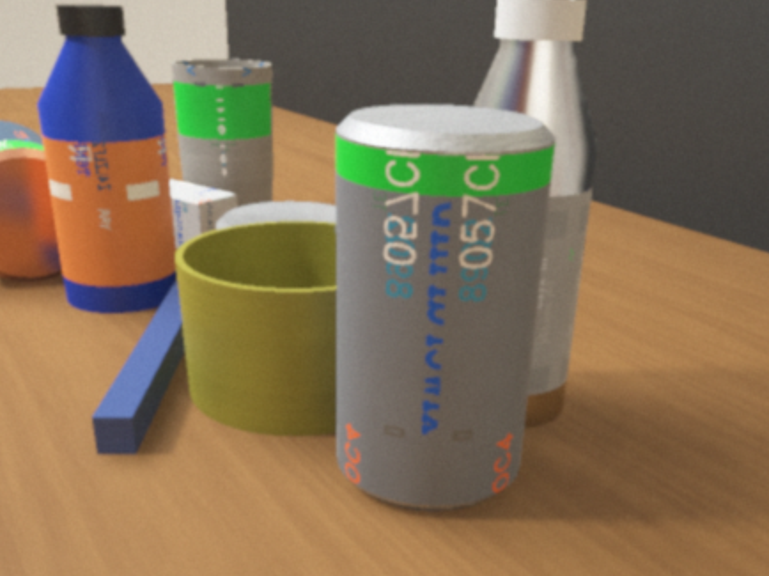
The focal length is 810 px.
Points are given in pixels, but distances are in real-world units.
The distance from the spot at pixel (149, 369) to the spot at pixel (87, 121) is 13.5 centimeters.
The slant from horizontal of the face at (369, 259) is 90 degrees.
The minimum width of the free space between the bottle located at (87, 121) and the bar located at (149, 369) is 0.4 centimeters.
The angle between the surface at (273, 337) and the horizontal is 89 degrees.
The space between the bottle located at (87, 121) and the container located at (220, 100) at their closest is 9.7 centimeters.
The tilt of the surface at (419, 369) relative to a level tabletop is 90 degrees.
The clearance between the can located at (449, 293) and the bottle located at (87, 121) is 17.0 centimeters.
